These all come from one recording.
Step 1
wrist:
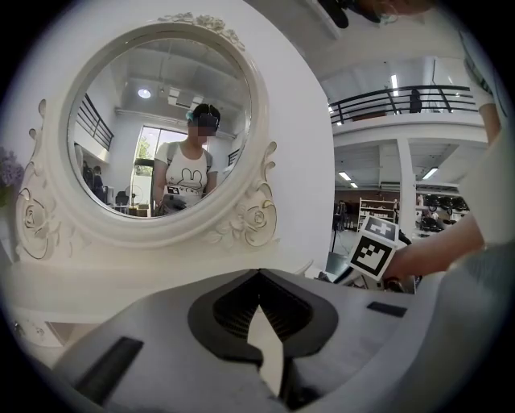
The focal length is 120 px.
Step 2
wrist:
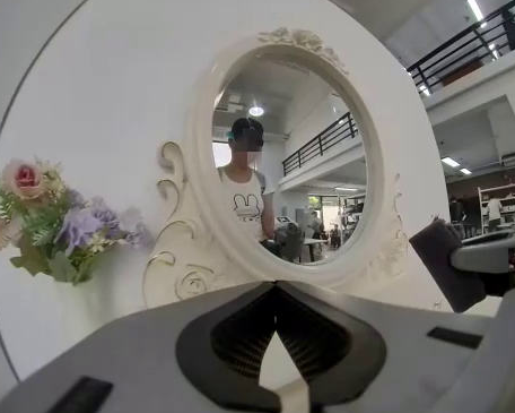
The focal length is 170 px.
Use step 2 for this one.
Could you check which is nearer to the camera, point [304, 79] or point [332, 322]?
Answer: Point [332, 322].
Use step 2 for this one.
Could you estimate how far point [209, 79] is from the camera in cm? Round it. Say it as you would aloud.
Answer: Twenty-eight centimetres.
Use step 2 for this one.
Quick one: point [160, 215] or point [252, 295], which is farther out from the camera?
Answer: Point [160, 215].
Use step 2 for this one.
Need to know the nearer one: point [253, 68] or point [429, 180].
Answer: Point [253, 68].
